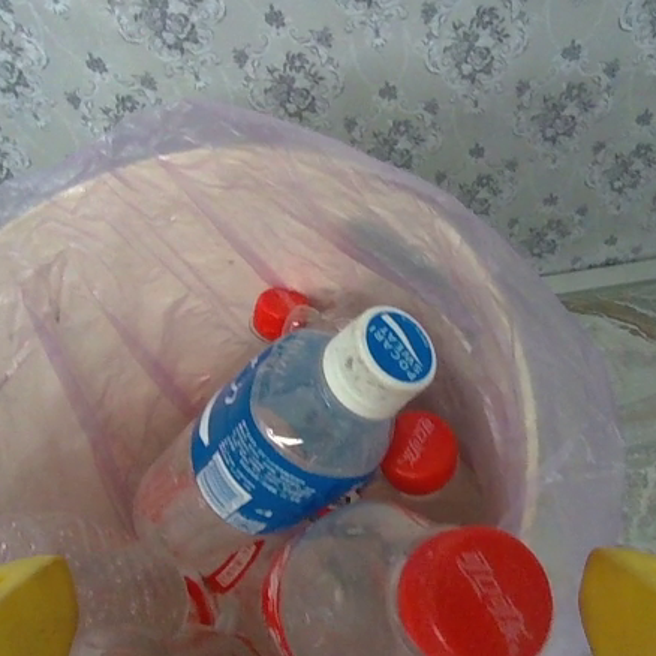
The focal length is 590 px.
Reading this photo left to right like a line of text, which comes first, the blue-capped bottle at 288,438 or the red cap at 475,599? the blue-capped bottle
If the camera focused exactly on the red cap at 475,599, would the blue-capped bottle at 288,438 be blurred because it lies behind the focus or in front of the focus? behind the focus
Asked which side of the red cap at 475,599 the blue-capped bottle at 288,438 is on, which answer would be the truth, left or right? left
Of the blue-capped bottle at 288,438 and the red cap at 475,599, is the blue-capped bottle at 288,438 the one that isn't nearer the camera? yes
